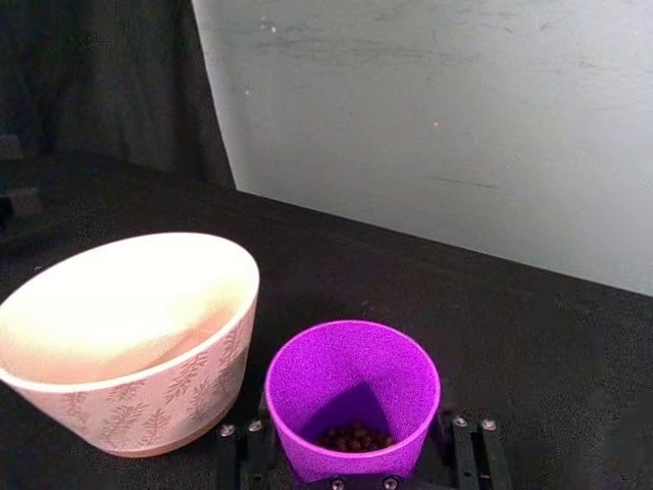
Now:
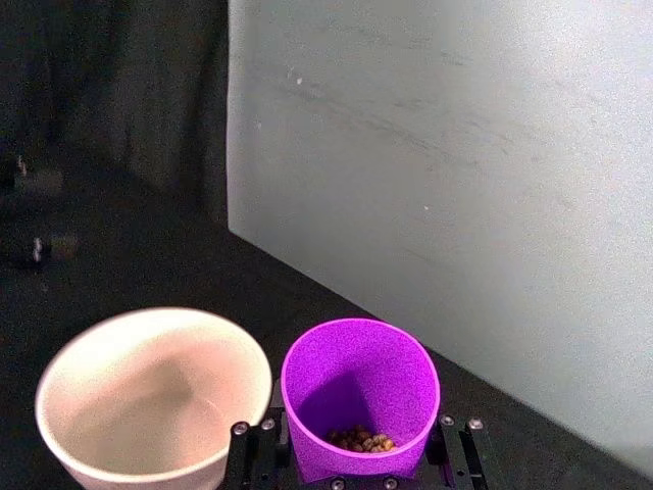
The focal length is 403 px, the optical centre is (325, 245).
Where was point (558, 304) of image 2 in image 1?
[608, 187]
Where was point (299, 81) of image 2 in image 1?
[274, 29]
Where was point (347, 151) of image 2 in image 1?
[339, 88]
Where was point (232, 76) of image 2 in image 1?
[208, 48]
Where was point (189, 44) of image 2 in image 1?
[155, 21]
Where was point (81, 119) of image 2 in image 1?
[71, 126]
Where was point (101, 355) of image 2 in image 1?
[74, 293]
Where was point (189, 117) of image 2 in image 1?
[175, 99]
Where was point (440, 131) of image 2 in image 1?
[430, 31]
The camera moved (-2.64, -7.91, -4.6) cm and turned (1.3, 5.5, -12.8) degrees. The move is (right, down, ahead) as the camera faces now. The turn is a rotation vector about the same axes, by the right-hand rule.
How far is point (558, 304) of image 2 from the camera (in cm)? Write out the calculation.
In image 1: (608, 187)
Lens distortion: small
Corrected for the turn = (608, 187) rotated by (-1.3, -5.5, 12.8) degrees = (558, 255)
Shift in y = 255 - 304 = -49 px
Pixels from centre = 255 - 245 = 10 px
Depth = (focal length × move down - pixels from centre × move ahead) / shift = (403 × (-7.91) - 10 × (-4.6)) / (-49) = (-3187.73 - (-46)) / (-49) = -3141.73 / (-49) = 64.1 cm
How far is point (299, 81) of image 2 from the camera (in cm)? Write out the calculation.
In image 1: (274, 29)
Lens distortion: small
Corrected for the turn = (274, 29) rotated by (-1.3, -5.5, 12.8) degrees = (284, 28)
Shift in y = 28 - 81 = -53 px
Pixels from centre = 28 - 245 = -217 px
Depth = (focal length × move down - pixels from centre × move ahead) / shift = (403 × (-7.91) - (-217) × (-4.6)) / (-53) = (-3187.73 - 998.2) / (-53) = -4185.93 / (-53) = 79.0 cm
